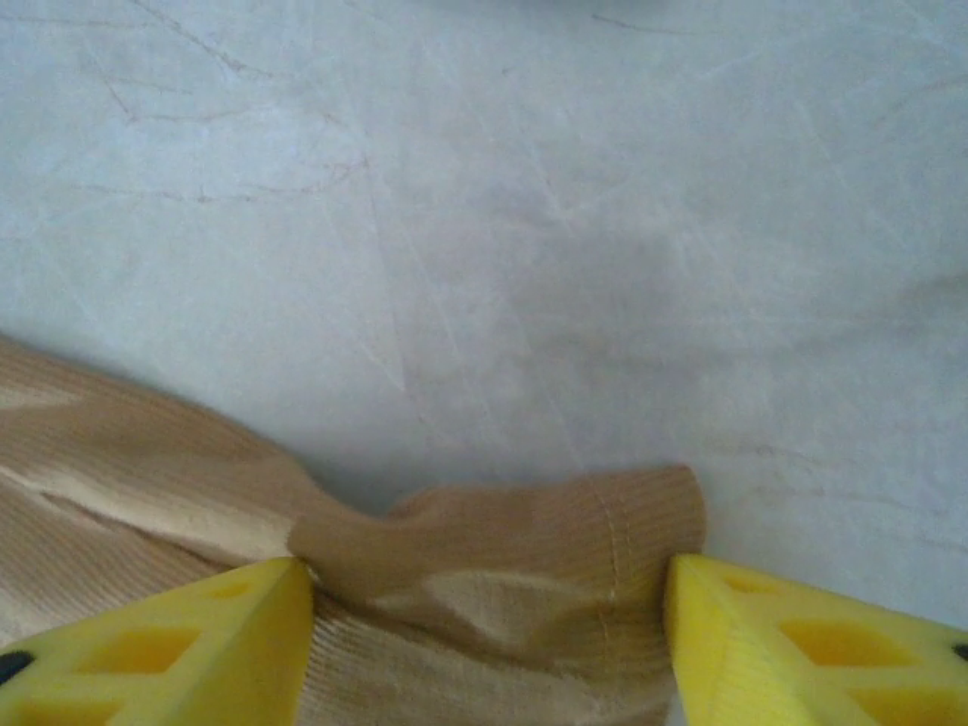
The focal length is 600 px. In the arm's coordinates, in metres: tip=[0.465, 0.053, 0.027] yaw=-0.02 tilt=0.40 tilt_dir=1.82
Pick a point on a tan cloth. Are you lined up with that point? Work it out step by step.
Tan cloth: at (515, 530)
Spot straight below the gripper: (487, 585)
Offset right in the image: about 0.005 m
Offset up in the image: about 0.008 m
Image right, in the arm's axes = (cos(yaw), sin(yaw)) = (cos(-0.02), sin(-0.02)) = (1.000, -0.020)
Image up, in the arm's axes = (-sin(yaw), cos(yaw)) = (0.020, 1.000)
Move = offset right * image right + offset up * image up = 0.005 * (1.000, -0.020) + 0.008 * (0.020, 1.000) = (0.005, 0.008) m
Goal = tip + move = (0.465, 0.053) + (0.005, 0.008) = (0.470, 0.061) m
Length of the move = sqrt(0.005^2 + 0.008^2) = 0.009 m
Lined up (within 0.02 m)? 0.009 < 0.02, so yes
